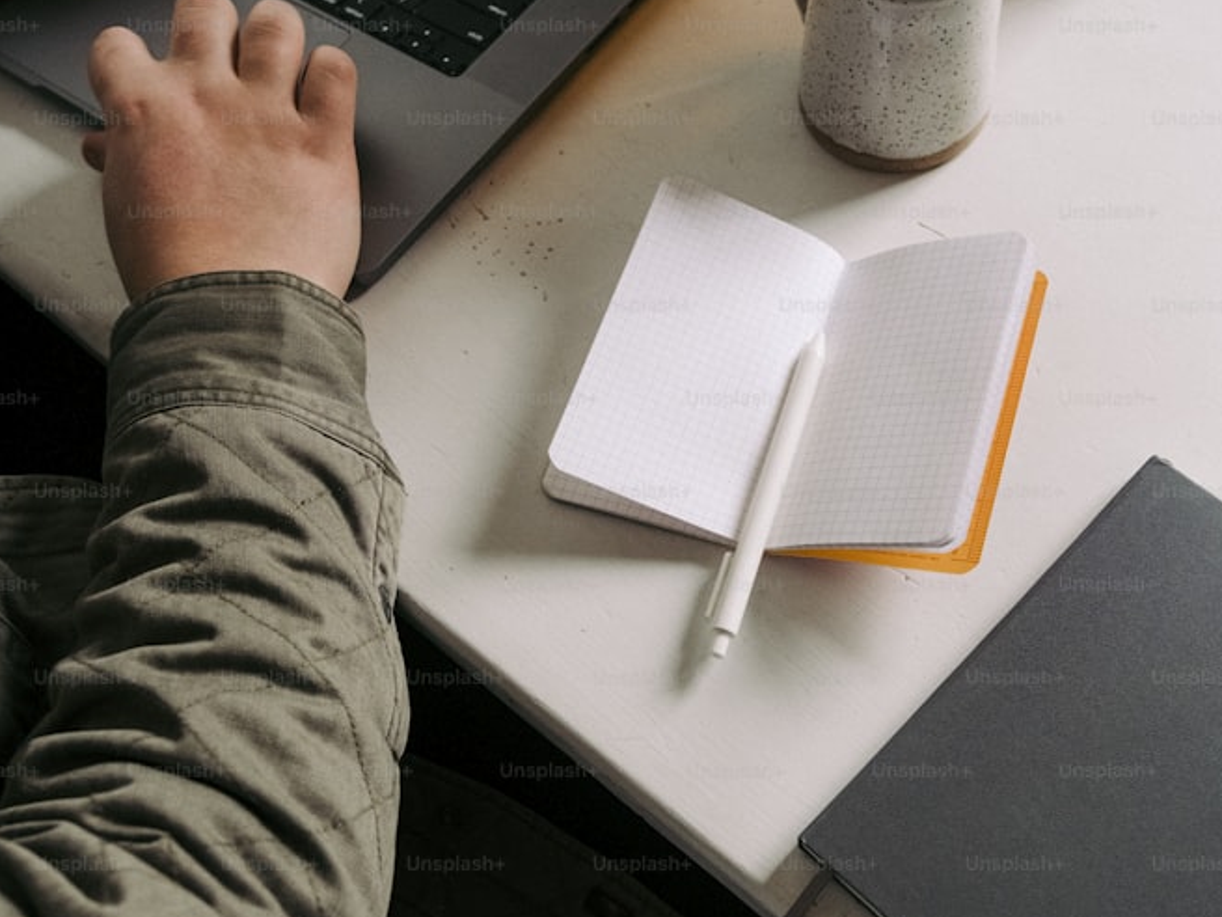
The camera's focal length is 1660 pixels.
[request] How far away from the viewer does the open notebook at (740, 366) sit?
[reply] That's 0.677 m.
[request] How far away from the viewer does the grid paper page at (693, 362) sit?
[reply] That's 0.673 m.
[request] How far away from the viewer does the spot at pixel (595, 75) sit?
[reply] That's 0.762 m.
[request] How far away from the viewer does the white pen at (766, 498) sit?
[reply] That's 0.649 m.
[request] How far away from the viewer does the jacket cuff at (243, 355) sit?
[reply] That's 0.625 m.
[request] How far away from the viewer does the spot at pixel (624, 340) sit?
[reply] That's 0.676 m.
